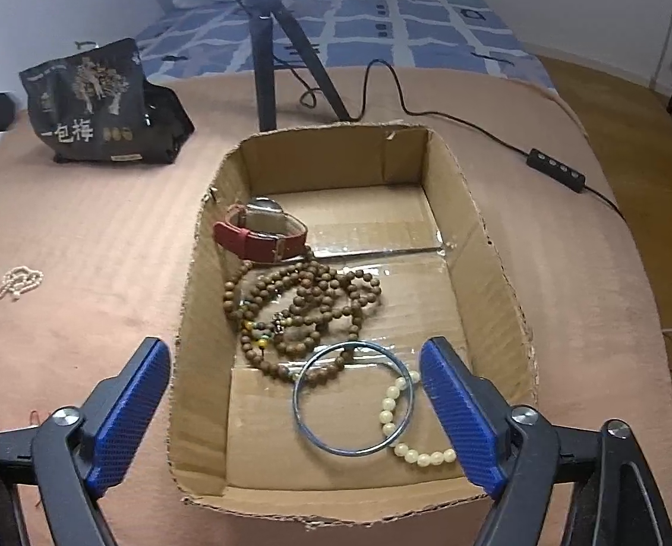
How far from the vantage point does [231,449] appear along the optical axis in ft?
0.644

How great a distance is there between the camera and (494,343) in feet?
0.651

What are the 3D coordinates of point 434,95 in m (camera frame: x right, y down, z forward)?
(0.131, -0.222, 0.416)

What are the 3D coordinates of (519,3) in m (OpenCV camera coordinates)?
(0.820, -1.088, 1.082)

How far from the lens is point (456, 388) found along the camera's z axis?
0.298 ft

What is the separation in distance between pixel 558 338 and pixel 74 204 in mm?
494

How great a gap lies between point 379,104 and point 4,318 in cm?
48.7

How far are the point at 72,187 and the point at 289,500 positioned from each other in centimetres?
42.0

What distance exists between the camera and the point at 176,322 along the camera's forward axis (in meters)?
0.254

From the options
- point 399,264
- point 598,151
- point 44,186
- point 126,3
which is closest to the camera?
point 399,264

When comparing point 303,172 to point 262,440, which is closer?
point 262,440

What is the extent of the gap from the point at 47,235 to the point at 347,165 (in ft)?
1.099

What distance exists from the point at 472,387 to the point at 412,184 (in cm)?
25.4

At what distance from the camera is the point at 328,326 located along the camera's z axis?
0.799 ft

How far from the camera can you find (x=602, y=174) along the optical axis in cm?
34.1

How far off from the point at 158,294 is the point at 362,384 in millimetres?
173

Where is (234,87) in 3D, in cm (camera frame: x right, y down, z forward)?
(-13.9, -26.1, 45.4)

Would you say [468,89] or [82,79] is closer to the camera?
[82,79]

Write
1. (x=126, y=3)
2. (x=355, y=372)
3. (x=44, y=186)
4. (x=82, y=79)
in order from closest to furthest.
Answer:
(x=355, y=372)
(x=82, y=79)
(x=44, y=186)
(x=126, y=3)

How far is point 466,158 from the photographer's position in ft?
1.135

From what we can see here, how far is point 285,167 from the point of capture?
300 millimetres

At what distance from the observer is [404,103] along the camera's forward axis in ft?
1.330

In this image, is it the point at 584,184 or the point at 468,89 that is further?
the point at 468,89
